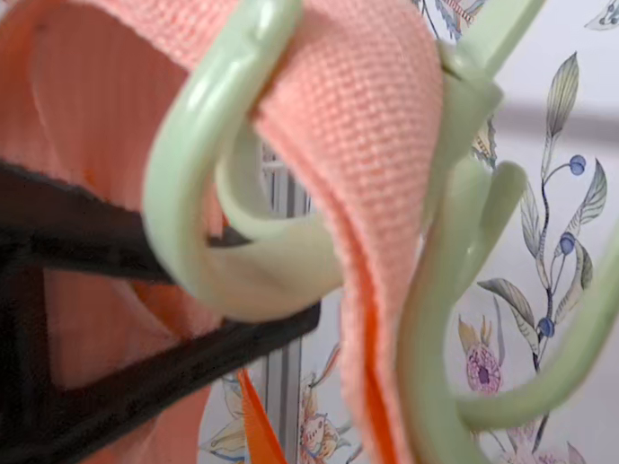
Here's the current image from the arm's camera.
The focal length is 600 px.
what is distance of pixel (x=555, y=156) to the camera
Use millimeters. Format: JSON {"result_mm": 366}
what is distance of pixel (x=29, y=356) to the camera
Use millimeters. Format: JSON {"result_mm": 132}
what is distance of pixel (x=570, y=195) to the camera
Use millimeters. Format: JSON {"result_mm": 358}
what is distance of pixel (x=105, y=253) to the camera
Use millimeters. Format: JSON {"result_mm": 128}
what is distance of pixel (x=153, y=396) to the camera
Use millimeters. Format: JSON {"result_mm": 151}
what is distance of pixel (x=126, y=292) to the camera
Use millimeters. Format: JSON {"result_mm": 147}
